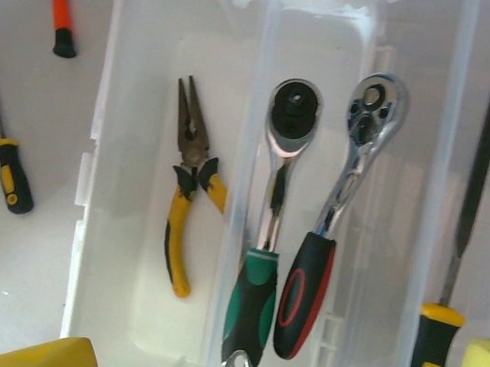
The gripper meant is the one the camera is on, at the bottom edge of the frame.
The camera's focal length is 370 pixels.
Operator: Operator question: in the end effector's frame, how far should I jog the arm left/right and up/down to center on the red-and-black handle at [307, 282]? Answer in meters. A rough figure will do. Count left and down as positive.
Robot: (-0.01, 0.03)
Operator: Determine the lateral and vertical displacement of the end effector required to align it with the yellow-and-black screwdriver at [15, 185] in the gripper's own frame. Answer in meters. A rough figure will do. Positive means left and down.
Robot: (0.21, 0.03)
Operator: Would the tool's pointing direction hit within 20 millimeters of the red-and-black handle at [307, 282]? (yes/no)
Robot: No
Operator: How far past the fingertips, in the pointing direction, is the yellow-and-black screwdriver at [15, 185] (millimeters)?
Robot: 201
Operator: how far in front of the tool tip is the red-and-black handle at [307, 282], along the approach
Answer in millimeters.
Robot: 78
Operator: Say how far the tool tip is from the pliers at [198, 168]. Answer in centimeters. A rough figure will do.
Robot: 20
